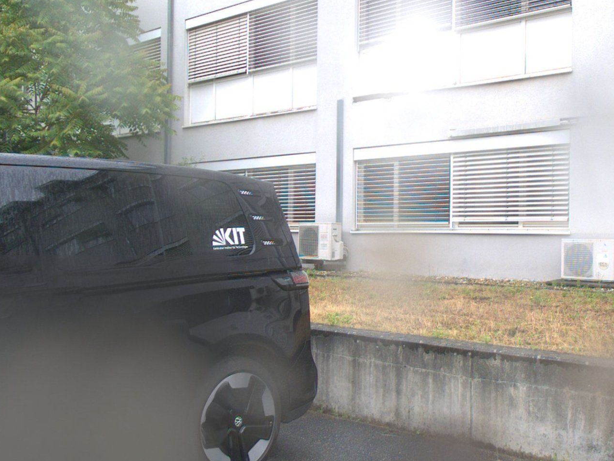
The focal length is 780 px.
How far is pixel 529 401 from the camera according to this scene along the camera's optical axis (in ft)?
17.0

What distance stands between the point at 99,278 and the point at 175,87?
14.4m

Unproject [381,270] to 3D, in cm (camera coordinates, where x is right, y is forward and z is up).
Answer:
(128, 1338, -66)

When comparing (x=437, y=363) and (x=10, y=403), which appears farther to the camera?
(x=437, y=363)

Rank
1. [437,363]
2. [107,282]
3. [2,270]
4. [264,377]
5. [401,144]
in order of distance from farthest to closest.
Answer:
[401,144] > [437,363] > [264,377] > [107,282] > [2,270]

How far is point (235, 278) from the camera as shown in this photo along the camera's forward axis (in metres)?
4.82

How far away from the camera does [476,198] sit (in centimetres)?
1229

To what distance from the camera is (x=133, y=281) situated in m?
4.32

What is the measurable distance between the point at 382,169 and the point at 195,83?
486cm

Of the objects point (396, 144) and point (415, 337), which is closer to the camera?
point (415, 337)

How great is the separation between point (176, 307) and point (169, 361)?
333 millimetres

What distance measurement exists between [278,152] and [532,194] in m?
4.97

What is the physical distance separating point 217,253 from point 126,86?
1033cm

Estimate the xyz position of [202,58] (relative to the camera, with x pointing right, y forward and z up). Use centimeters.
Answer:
(-229, 1747, 363)

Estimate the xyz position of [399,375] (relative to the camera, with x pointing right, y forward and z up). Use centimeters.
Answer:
(72, 601, -107)

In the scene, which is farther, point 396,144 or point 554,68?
point 396,144

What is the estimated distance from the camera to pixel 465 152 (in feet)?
40.4

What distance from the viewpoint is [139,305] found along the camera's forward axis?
14.0 feet

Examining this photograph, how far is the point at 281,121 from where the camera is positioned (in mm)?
15309

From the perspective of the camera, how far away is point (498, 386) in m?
5.35

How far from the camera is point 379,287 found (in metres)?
11.2

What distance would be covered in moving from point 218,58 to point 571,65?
8.40 m

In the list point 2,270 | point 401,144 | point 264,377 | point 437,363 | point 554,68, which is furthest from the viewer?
point 401,144
